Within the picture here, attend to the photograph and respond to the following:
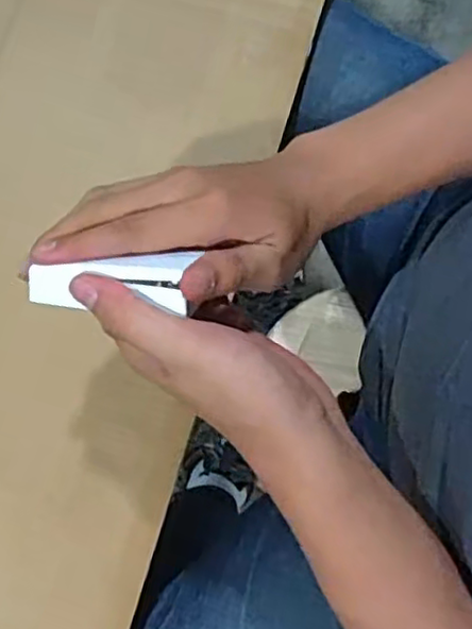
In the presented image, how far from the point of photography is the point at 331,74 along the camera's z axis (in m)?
0.611

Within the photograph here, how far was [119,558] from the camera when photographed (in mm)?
558

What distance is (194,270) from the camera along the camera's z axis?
0.320 meters

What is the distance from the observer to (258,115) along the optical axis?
59.9 centimetres

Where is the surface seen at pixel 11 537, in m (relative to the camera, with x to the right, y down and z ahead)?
(-0.180, 0.172, 0.561)

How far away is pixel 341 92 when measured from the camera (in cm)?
61.4

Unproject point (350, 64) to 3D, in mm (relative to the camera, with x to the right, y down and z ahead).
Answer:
(104, -229, 611)

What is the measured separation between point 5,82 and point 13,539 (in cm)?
38.9

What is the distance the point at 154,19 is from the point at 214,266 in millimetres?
371

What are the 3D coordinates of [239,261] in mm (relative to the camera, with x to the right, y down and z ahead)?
(1, -27, 338)

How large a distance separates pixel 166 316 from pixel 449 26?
4.466 ft

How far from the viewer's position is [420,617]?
33.4 cm

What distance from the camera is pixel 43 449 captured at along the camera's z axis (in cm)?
58.4

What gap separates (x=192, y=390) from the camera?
323 millimetres

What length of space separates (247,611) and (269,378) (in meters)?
0.291

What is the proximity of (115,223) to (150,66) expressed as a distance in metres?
0.318

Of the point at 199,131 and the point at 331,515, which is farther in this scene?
the point at 199,131

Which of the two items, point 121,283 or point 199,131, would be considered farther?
point 199,131

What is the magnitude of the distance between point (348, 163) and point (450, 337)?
10.8 cm

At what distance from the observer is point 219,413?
328mm
